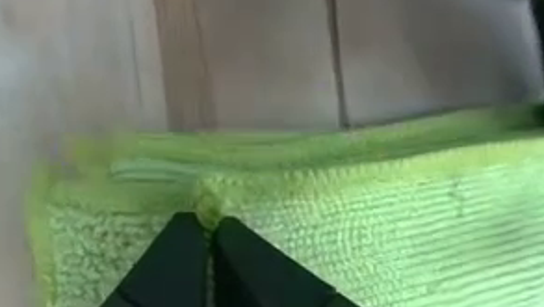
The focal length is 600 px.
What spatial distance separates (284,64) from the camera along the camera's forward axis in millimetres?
150

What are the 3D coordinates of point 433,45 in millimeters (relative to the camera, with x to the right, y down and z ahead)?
(40, -27, 162)

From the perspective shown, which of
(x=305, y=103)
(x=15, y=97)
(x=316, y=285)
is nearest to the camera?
(x=316, y=285)

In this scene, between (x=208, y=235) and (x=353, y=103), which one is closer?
(x=208, y=235)

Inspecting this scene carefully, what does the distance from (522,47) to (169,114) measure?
0.094 meters

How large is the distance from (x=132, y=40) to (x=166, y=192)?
0.141ft

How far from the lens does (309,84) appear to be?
15.2 cm

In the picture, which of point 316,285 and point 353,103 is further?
point 353,103

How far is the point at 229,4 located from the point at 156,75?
0.025 meters

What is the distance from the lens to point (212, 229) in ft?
0.333

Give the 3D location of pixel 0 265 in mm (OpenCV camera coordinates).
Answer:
(-61, 26, 130)

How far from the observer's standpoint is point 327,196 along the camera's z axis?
0.407 feet

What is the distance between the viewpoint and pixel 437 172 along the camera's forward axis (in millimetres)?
137

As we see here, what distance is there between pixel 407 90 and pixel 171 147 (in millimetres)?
68

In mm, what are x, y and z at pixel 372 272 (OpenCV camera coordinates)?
(20, 24, 129)

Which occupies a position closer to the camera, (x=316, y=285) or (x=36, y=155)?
(x=316, y=285)

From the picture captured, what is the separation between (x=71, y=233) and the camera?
4.40 inches

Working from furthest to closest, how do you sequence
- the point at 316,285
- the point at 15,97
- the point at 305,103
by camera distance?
the point at 305,103, the point at 15,97, the point at 316,285

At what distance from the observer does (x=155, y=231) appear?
0.110 metres

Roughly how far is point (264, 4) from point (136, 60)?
34 mm

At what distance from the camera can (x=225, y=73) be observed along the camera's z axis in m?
0.146

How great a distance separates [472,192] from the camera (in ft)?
0.465
